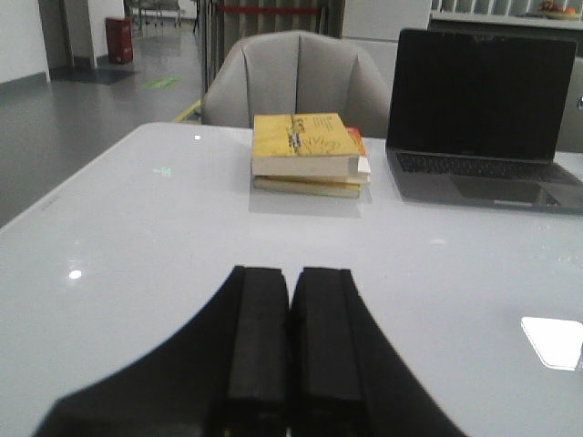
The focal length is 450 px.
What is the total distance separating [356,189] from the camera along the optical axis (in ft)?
2.071

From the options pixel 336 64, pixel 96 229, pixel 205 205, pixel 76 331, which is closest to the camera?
pixel 76 331

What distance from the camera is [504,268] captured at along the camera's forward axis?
0.490 m

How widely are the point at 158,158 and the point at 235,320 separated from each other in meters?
0.678

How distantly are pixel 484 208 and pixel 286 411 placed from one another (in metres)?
0.614

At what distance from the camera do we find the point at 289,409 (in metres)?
0.073

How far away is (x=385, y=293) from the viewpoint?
0.434 metres

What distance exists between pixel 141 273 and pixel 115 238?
0.082 metres

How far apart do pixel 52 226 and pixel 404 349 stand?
1.332ft

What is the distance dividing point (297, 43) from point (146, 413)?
119.6 cm

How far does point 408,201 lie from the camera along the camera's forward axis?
2.081 ft

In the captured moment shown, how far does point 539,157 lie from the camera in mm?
811

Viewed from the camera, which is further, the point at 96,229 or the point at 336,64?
the point at 336,64

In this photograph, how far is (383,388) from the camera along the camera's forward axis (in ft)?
0.244

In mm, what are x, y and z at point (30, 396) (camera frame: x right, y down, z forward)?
(-177, 134, 304)

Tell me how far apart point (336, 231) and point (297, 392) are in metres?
0.472

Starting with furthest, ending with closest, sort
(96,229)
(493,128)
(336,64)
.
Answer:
(336,64) > (493,128) > (96,229)

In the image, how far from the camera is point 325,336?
0.086m

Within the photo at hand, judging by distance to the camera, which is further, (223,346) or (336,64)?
(336,64)

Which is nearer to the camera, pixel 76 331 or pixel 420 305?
pixel 76 331

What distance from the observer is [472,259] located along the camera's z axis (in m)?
0.504

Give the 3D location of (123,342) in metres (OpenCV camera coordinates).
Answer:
(-0.133, 0.114, 0.356)

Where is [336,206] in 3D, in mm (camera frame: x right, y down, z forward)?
(61, 11, 610)
